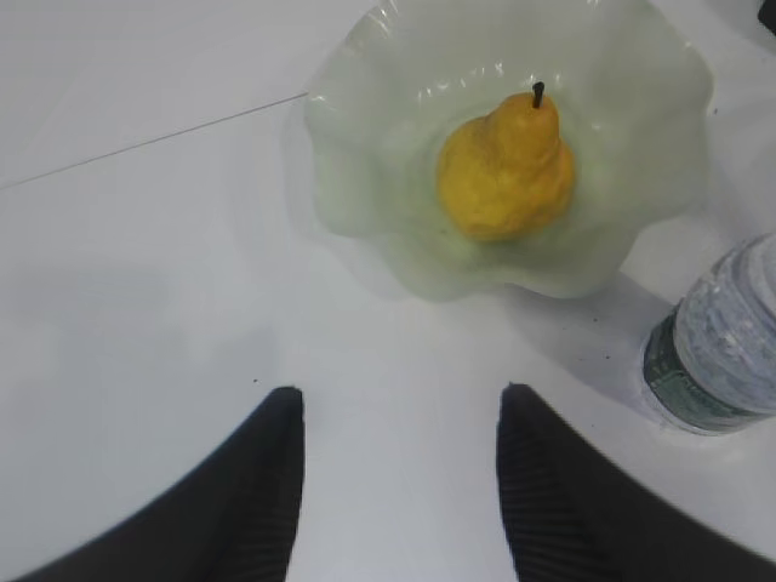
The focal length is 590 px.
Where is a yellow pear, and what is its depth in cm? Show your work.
Position in the image: (505, 169)
Edges: (442, 203), (564, 143)
Apparent size = √((564 − 442)² + (203 − 143)²) = 136 px
Real size ≈ 7.0 cm
Depth = focal length × real size / apparent size = 590 × 7.0 / 136 = 30.4 cm
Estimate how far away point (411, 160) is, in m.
0.387
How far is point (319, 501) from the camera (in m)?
0.318
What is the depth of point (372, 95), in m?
0.375
